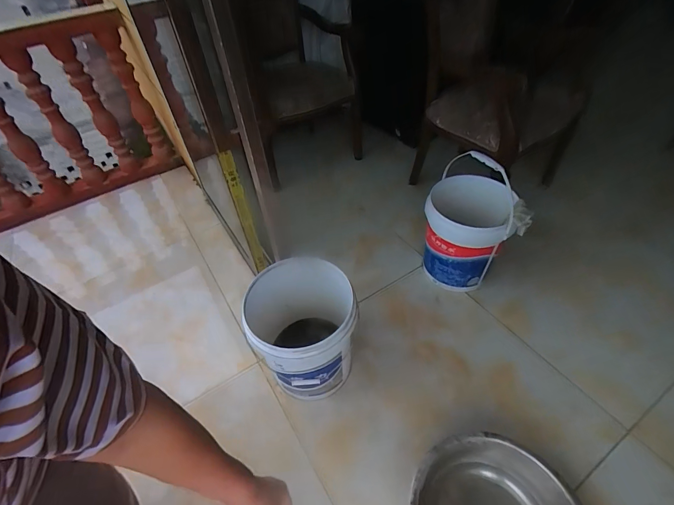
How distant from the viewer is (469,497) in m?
0.904

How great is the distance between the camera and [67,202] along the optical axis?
81.67 inches

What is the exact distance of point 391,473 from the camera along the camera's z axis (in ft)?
3.075

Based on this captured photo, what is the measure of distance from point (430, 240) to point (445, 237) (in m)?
0.073

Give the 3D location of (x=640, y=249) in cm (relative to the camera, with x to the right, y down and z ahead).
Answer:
(119.3, -1.3, 140.7)

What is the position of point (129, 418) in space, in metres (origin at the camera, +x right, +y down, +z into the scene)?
(-0.175, 0.140, 0.288)

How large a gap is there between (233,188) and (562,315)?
1.290 metres

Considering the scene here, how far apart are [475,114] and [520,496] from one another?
1.326 metres

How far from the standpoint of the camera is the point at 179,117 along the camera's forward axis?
77.12 inches

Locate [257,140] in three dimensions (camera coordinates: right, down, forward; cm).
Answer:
(-24.6, -34.3, 105.8)

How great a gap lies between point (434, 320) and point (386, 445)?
49.1 cm

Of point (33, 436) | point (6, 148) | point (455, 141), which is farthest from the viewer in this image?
point (6, 148)

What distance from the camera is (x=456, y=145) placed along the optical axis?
5.151 feet

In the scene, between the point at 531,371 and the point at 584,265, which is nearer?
the point at 531,371

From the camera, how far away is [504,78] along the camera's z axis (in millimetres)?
1392

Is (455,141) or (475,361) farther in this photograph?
(455,141)

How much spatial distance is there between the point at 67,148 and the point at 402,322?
6.870 feet

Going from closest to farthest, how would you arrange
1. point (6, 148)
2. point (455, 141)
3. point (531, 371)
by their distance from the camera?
point (531, 371), point (455, 141), point (6, 148)

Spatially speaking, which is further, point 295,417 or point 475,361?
point 475,361

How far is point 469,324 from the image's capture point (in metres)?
1.320

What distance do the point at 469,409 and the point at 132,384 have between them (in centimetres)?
102.8

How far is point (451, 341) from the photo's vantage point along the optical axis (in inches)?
49.89

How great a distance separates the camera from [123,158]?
2.113m
